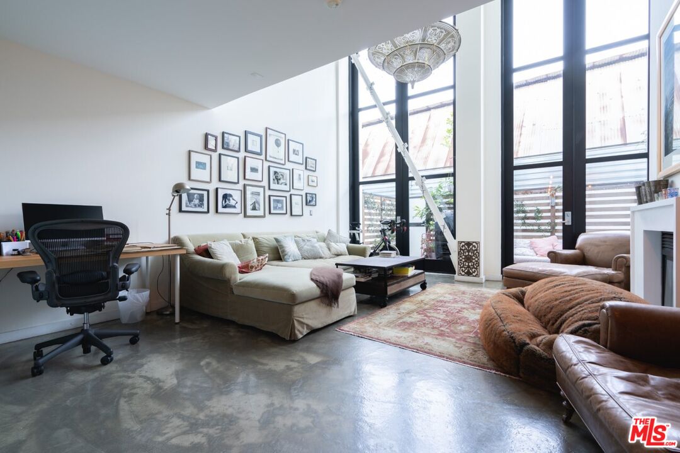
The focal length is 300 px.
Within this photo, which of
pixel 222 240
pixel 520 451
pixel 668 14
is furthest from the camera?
pixel 222 240

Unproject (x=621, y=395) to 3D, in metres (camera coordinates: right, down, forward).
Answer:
(0.94, 0.56, 1.01)

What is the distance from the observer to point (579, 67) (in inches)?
182

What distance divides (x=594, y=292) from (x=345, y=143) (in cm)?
551

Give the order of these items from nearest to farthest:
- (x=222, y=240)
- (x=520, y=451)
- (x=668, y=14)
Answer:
(x=520, y=451) → (x=668, y=14) → (x=222, y=240)

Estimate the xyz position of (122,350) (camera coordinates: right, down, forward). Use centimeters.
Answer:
(-169, 97, 237)

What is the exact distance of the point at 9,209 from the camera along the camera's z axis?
2582 millimetres

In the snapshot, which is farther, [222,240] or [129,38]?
[222,240]

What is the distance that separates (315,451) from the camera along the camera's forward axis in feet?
4.25

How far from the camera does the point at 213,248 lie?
343cm

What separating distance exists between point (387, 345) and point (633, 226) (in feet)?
8.32

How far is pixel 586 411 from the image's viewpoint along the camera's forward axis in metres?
1.09

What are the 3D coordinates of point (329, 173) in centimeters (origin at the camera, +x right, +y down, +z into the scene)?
(-22, -109, 630)

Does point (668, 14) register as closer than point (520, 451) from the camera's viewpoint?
No

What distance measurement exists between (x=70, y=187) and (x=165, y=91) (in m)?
1.49

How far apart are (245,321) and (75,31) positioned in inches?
109

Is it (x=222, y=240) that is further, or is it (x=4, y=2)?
(x=222, y=240)

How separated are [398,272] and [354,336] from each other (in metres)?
1.62

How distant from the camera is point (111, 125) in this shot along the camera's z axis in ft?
10.5

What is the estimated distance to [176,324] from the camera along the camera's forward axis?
3.00m

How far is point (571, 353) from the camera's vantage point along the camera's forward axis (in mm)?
1335

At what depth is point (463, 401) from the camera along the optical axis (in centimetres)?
165

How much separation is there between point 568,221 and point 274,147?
4.76 metres
